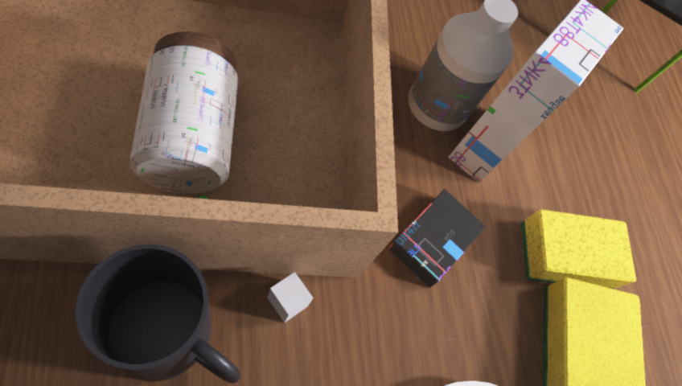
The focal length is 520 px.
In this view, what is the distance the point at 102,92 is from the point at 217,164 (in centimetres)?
15.9

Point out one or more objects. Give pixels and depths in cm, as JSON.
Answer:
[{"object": "block", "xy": [289, 297], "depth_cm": 41.3}, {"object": "bottle", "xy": [463, 65], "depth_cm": 45.9}, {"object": "sponge", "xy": [577, 249], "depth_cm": 48.2}, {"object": "jar", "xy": [186, 115], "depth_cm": 40.6}]

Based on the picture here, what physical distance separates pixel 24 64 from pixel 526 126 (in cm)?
45.2

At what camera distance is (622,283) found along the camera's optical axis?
48.9 centimetres

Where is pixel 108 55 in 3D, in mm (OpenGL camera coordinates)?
(-223, 131, -502)

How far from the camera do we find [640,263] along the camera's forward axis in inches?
20.93

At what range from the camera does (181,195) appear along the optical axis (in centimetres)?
46.1

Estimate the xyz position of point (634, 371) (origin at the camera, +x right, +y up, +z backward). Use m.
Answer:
(0.248, -0.151, -0.444)

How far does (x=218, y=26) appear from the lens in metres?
0.542

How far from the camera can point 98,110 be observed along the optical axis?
18.80 inches

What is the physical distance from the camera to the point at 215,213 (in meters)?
0.338

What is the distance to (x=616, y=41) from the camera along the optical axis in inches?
25.93

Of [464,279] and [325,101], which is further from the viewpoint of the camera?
[325,101]

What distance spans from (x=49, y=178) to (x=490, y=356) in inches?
16.12

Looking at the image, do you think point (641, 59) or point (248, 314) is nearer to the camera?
point (248, 314)

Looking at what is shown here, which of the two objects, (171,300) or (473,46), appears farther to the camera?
(473,46)

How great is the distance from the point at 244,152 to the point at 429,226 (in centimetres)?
18.4

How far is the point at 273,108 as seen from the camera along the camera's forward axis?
1.690ft
